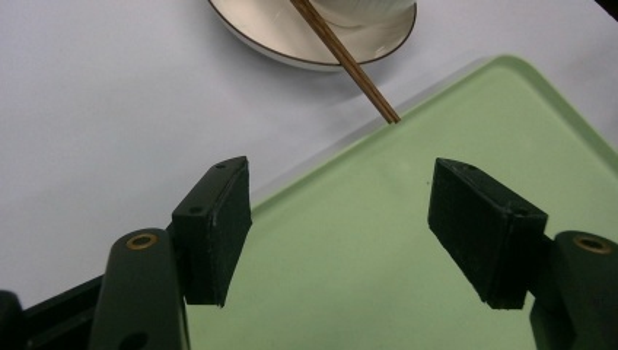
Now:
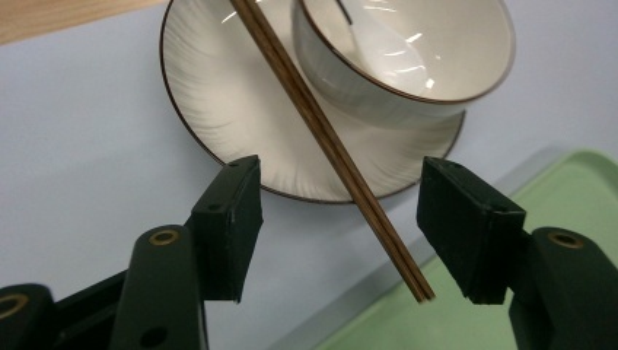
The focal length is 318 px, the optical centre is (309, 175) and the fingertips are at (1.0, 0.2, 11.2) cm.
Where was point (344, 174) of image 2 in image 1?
[332, 45]
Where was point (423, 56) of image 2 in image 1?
out of view
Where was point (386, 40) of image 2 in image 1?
out of view
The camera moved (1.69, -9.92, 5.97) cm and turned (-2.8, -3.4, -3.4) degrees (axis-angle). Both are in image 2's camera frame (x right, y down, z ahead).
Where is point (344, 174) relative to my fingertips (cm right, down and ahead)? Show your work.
In image 1: (332, 45)
Lens distortion: small
Corrected for the turn = (332, 45) rotated by (2.8, 3.4, 3.4) degrees = (360, 28)
Disparity in y = 28 - 174 = -146 px
Pixels from centre = 28 - 175 = -147 px
Depth = (focal length · move down - pixels from centre · move ahead) / disparity = (318 · (-9.92) - (-147) · 5.97) / (-146) = (-3154.56 - (-877.59)) / (-146) = -2276.97 / (-146) = 15.6 cm
Right of the camera = (x - centre x) · depth / focal length = (344 - 309) · 15.6 / 318 = 1.7 cm
Down from the camera = (y - centre y) · depth / focal length = (174 - 175) · 15.6 / 318 = 0.0 cm
Offset = (right, down, depth) - fingertips = (1.7, 0.0, 15.6) - (1.0, 0.2, 11.2) = (0.7, -0.2, 4.4) cm
Would closing now pinch that exact spot? no
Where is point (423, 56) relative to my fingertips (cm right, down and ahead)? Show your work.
In image 1: out of view, so can't triangulate
Estimated depth ≈ 18.8 cm
Right of the camera = (x - centre x) · depth / focal length = (423 - 309) · 18.8 / 318 = 6.7 cm
Down from the camera = (y - centre y) · depth / focal length = (56 - 175) · 18.8 / 318 = -7.0 cm
Offset = (right, down, depth) - fingertips = (6.7, -7.0, 18.8) - (1.0, 0.2, 11.2) = (5.7, -7.2, 7.6) cm
Would closing now pinch that exact spot? no
